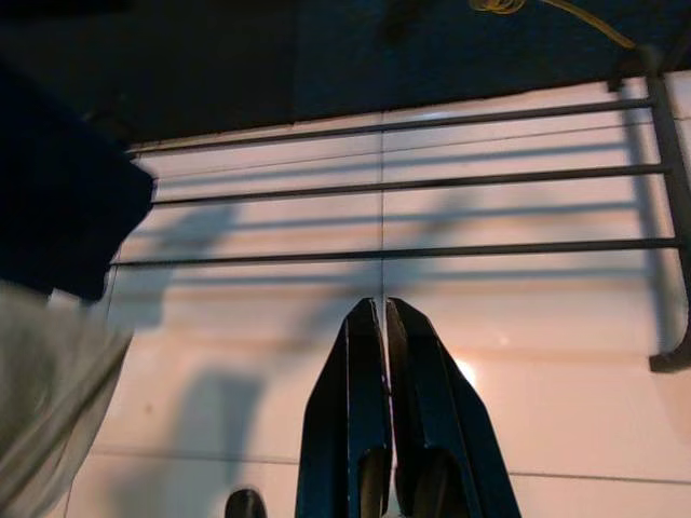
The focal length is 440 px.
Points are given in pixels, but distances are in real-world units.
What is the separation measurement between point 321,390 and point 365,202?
27.24 inches

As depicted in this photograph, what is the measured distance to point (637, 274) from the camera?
2.088ft

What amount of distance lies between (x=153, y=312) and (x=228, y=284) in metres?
0.15

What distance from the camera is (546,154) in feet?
2.38

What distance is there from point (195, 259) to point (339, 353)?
759mm

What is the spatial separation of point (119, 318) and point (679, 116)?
3.307 ft

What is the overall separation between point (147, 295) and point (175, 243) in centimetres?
10.7

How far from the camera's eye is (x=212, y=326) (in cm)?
75.5

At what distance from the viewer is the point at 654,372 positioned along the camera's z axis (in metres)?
0.59

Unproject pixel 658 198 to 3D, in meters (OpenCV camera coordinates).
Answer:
(0.477, -0.082, 0.655)

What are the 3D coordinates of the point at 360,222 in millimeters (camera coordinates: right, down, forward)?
(28, -51, 750)

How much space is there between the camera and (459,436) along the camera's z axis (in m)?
0.07

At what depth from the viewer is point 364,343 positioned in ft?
0.29

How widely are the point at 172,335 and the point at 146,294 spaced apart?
0.10m

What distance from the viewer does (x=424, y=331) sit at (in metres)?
0.09

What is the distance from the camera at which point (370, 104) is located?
0.89 m

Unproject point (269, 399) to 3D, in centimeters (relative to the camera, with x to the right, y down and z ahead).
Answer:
(-11.8, 23.4, 69.0)

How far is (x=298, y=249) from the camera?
2.494ft
